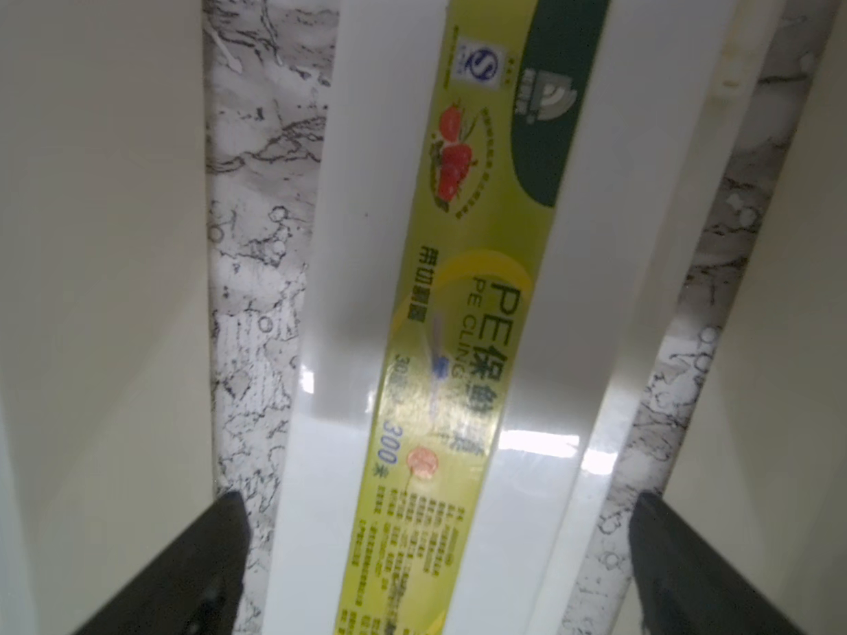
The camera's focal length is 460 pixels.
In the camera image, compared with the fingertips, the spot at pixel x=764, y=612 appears lower.
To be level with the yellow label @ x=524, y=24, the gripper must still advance 33 mm.
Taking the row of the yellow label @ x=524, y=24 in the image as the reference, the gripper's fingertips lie below it.
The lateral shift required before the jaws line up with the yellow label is 14 mm to the right.
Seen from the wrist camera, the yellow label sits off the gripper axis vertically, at 87 mm up.
